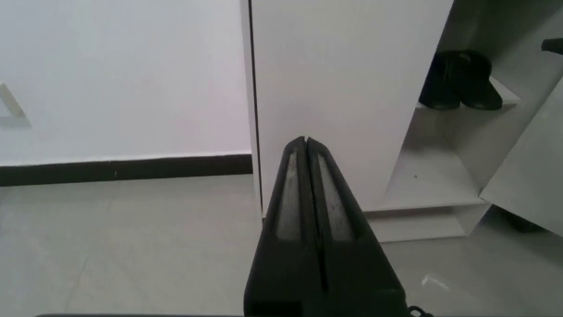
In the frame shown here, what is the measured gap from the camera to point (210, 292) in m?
0.557

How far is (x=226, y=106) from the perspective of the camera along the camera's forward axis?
0.638 metres

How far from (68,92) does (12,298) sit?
0.405 metres

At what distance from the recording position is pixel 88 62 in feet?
1.824

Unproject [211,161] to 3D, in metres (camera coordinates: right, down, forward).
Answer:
(-0.170, 0.007, 0.711)

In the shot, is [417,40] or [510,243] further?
[510,243]

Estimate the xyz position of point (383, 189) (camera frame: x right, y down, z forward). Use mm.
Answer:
(172, 54, 508)

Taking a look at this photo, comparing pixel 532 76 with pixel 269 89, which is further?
pixel 532 76

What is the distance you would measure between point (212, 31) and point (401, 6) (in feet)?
1.140

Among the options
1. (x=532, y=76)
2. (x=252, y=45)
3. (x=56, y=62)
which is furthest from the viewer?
(x=56, y=62)

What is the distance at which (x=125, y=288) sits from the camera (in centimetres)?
55.9

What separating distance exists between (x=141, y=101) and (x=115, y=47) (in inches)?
4.41

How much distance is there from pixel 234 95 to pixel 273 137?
0.839 feet

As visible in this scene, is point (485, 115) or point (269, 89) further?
point (485, 115)

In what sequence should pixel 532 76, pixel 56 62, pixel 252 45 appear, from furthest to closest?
pixel 56 62
pixel 532 76
pixel 252 45

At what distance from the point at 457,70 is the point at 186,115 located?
1.717 ft

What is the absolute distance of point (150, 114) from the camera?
633mm

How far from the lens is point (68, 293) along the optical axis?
0.552m

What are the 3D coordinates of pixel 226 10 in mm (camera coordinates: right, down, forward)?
(-97, -260, 523)

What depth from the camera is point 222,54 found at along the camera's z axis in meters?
0.568

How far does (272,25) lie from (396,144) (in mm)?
252

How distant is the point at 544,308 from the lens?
54.7 centimetres

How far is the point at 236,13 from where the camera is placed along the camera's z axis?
1.723 ft
